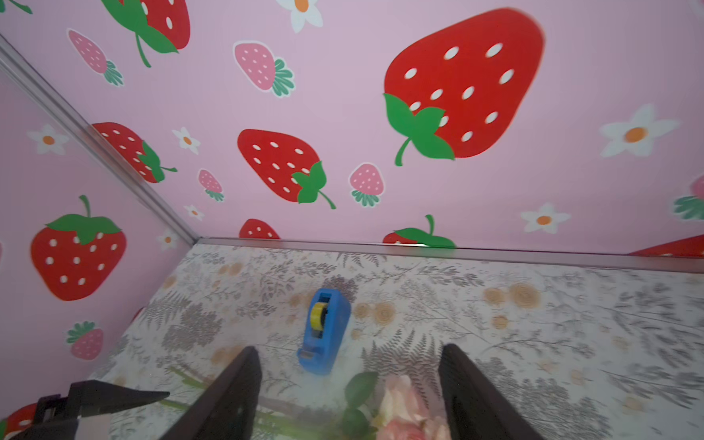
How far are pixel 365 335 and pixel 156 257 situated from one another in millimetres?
689

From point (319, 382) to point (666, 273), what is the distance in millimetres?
509

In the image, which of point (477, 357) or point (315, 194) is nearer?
point (477, 357)

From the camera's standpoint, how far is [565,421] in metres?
0.31

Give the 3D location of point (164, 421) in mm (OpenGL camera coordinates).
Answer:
(-325, -325, -473)

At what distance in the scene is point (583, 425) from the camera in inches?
11.85

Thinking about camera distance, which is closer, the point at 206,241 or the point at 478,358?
the point at 478,358

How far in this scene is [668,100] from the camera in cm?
27.2

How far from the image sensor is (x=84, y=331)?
0.65 m

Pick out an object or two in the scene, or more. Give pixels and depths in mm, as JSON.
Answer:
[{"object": "tape holder", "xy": [323, 332], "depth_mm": 437}, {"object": "flowers", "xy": [403, 415], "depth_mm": 304}]

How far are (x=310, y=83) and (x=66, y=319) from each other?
75.4 centimetres

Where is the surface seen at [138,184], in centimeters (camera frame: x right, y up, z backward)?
(-58.7, 9.2, -72.7)

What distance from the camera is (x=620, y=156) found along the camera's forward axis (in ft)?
1.05

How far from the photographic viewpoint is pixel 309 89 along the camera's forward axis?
394mm

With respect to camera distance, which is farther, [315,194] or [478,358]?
[315,194]

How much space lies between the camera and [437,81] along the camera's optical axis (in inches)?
13.02

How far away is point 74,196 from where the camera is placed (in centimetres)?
62.6
